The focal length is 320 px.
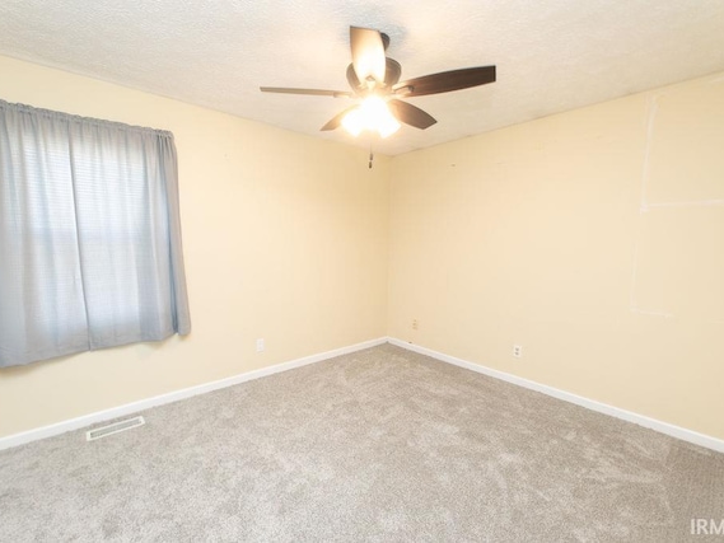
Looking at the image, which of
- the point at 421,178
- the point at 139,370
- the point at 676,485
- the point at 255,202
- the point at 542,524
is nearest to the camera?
the point at 542,524

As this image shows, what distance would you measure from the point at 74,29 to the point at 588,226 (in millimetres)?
3509

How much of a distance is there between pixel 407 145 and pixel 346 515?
10.7ft

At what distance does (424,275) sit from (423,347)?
851mm

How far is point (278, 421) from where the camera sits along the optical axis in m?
2.33

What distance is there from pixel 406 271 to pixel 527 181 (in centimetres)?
159

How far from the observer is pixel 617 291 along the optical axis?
98.6 inches

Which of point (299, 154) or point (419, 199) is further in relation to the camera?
point (419, 199)

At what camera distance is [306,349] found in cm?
342

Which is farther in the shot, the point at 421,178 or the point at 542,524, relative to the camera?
the point at 421,178

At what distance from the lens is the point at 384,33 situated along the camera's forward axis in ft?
5.43

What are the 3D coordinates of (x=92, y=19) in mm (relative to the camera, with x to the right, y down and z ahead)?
(-1326, -1236, 1518)

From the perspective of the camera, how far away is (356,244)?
3787 mm

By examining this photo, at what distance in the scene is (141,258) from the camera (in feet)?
7.50

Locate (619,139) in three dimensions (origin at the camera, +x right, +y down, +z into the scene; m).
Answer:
(1.84, -0.95, 2.44)

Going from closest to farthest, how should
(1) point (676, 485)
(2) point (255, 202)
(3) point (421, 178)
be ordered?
(1) point (676, 485) < (2) point (255, 202) < (3) point (421, 178)

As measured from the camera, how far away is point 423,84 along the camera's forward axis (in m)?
1.61

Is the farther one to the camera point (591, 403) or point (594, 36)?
point (591, 403)

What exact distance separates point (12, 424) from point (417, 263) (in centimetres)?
358

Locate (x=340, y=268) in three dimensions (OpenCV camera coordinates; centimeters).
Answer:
(-25, -3, 365)

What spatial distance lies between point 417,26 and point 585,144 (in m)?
1.75

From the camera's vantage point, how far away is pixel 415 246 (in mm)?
3833

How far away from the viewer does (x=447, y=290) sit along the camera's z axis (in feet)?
11.7
